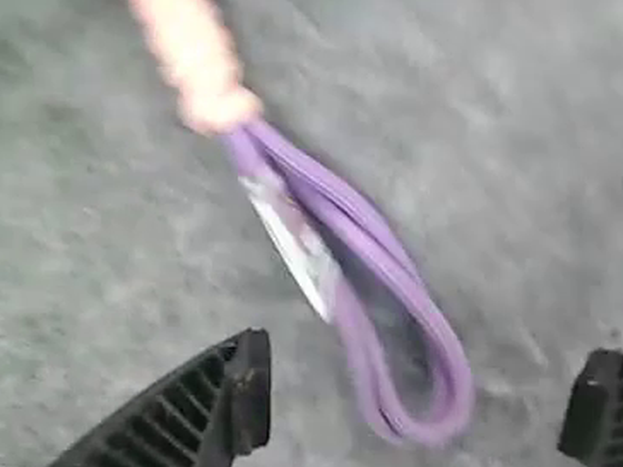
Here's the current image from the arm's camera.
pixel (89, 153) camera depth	181 mm
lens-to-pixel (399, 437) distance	203 mm
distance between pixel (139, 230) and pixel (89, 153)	21 mm
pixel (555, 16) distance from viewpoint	192 mm
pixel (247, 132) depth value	181 mm
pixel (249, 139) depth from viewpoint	181 mm
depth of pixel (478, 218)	197 mm
